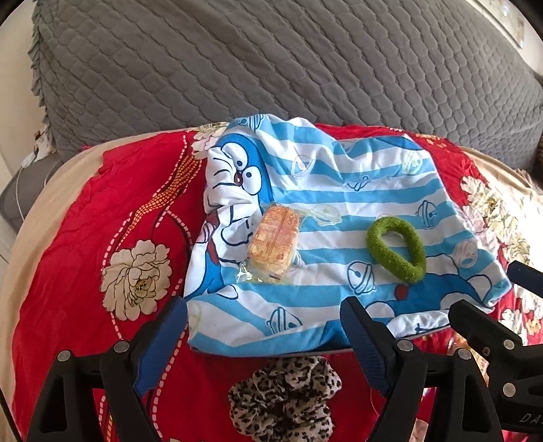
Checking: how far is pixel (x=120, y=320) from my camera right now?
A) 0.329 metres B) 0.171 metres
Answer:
B
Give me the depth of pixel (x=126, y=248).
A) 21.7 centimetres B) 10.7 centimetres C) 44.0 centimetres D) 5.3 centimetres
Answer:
A
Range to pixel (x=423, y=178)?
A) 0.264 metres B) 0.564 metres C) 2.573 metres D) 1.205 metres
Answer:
A
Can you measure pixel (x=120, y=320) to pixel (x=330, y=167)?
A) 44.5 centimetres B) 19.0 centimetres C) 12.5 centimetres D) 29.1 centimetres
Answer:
D
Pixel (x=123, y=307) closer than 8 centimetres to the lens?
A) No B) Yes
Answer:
A
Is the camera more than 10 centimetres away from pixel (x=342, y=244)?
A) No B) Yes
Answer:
B
